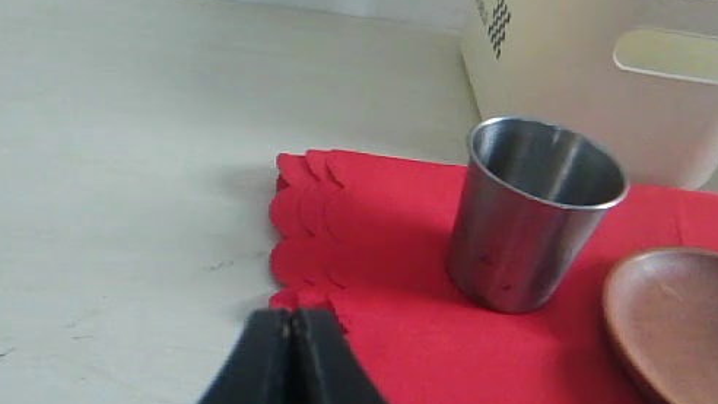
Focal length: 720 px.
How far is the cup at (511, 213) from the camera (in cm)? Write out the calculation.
True span ≈ 9.5 cm
Edges: (457, 286), (572, 131)
Apparent span = √((572 − 457)² + (286 − 131)²) = 193 px
Depth = focal length × true span ÷ apparent span = 720 × 9.5 ÷ 193 = 35.4 cm
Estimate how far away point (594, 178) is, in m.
0.342
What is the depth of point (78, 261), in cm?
35.7
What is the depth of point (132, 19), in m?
0.594
